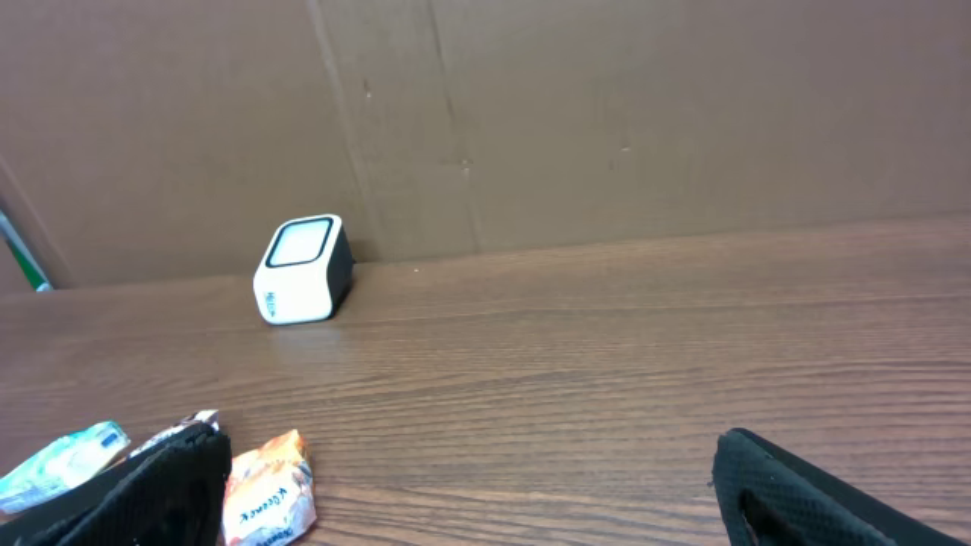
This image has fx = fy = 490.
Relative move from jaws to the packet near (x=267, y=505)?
Left 12.9 centimeters; down 18.0 centimeters; forward 13.6 centimeters.

